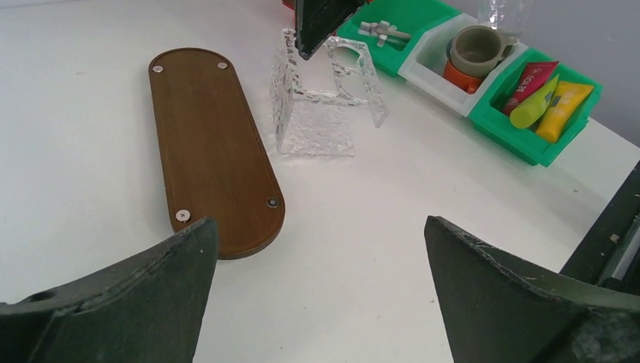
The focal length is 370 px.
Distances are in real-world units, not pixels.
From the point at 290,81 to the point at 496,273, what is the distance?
28.5 centimetres

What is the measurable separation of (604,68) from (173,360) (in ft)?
2.617

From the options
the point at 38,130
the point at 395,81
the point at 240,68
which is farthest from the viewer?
the point at 395,81

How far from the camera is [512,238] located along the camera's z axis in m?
0.409

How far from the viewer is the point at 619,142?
1.951 ft

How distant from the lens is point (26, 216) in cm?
31.7

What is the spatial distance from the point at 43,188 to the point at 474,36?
0.547 m

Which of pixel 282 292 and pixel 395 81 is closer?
pixel 282 292

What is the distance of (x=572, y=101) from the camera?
19.74 inches

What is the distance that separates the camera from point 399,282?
34.5 centimetres

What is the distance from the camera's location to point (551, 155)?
46.3 centimetres

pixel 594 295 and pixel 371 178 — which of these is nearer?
pixel 594 295

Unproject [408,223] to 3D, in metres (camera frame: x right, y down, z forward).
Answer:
(0.095, 0.045, 0.393)

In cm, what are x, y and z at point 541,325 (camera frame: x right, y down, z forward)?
(4.2, 2.8, 6.9)

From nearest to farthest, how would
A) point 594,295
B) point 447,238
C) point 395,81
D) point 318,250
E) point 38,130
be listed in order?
point 594,295, point 447,238, point 318,250, point 38,130, point 395,81

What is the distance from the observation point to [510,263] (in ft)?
0.310

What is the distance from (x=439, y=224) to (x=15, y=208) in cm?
36.0

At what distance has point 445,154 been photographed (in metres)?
0.481

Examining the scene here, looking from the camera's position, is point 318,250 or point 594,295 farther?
point 318,250

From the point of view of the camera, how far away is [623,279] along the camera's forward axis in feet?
1.303

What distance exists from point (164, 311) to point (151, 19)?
575 millimetres

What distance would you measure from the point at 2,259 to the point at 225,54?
0.361 metres

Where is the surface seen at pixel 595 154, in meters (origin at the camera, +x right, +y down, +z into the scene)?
(0.425, -0.042, 0.557)
